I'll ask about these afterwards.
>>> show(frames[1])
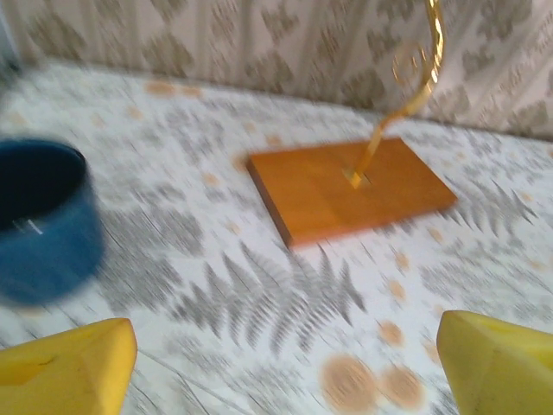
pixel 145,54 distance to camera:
457 mm
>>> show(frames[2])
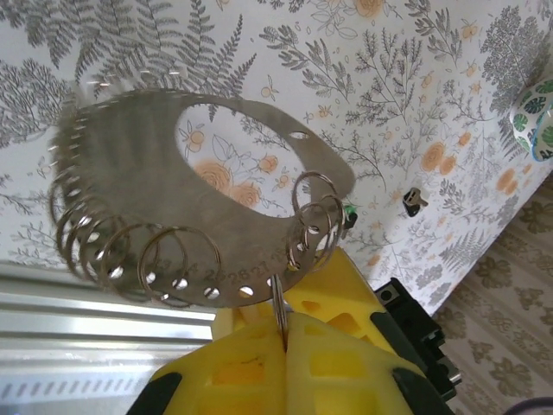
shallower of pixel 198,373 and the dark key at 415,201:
Pixel 198,373
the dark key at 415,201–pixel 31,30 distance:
424 mm
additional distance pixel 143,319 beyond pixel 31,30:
146 mm
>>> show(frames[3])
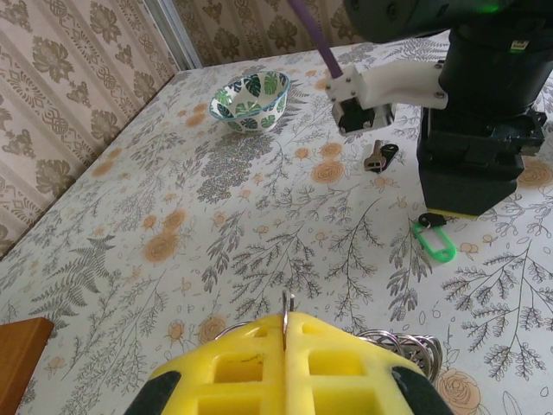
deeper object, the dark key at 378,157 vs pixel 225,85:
Pixel 225,85
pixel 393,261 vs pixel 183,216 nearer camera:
Pixel 393,261
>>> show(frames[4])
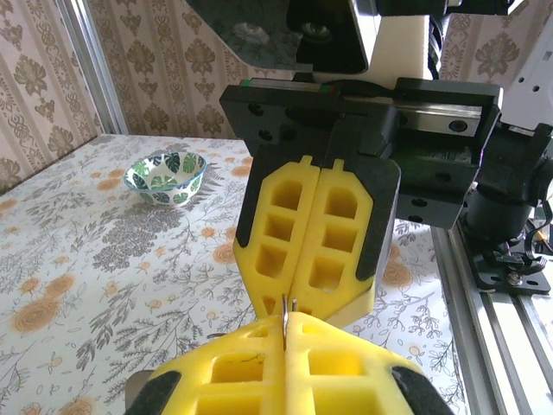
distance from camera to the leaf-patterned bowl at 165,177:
560 mm
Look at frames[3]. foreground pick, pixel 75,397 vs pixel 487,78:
Pixel 487,78
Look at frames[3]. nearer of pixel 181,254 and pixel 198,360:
Pixel 198,360
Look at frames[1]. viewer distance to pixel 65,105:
390 mm
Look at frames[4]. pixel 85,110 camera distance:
761 mm
